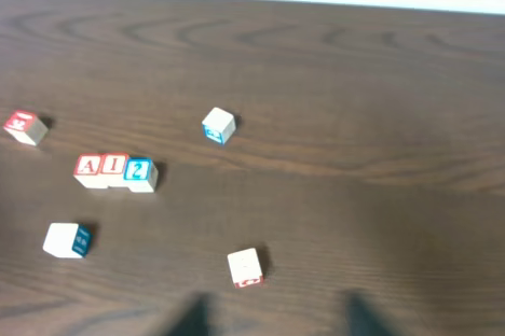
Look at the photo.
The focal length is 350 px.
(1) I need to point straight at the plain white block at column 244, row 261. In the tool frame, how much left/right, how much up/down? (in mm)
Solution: Left by 31 mm and down by 148 mm
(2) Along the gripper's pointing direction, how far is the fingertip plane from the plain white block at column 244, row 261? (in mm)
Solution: 226 mm
